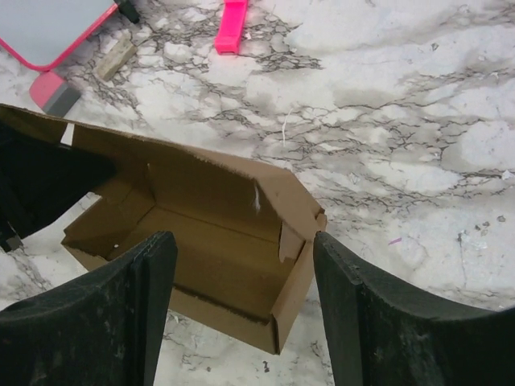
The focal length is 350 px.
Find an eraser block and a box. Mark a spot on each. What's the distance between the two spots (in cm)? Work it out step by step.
Eraser block: pixel (55, 96), depth ≈ 39.6 cm
Box: pixel (242, 216), depth ≈ 29.3 cm
Difference in the image plane ≈ 25.4 cm
Depth difference = 39.6 - 29.3 = 10.3 cm
Straight-line distance = √(difference in the image plane² + depth difference²) = √(25.4² + 10.3²) = 27.4 cm
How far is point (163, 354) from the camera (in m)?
0.327
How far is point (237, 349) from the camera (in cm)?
31.1
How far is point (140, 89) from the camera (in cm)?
39.6
